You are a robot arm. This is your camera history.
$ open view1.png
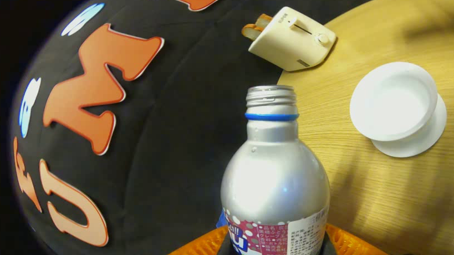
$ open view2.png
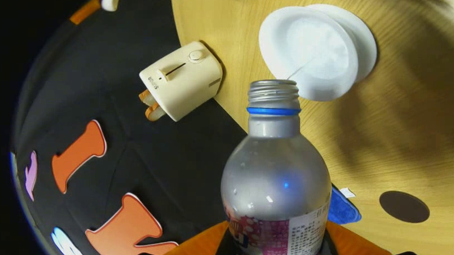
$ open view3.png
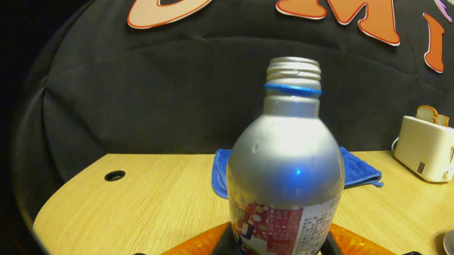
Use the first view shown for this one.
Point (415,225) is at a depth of 2.1in.
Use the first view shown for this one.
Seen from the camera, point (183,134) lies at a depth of 15.0in.
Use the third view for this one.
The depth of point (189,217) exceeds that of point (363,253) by 6.3in.
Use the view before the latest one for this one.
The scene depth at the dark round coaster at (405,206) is 5.6in.
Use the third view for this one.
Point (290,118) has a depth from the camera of 2.9in.
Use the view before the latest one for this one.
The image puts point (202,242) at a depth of 3.7in.
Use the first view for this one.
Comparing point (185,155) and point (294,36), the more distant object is point (185,155).
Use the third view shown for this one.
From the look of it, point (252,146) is 3.0in from the camera.
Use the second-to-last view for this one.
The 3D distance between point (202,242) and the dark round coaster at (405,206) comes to 12.0in.
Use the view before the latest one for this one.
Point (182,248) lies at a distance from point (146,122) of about 18.3in.
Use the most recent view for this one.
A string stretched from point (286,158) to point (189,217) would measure 8.0in.
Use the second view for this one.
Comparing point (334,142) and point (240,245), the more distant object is point (334,142).
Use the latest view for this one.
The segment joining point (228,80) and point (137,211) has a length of 11.1in.
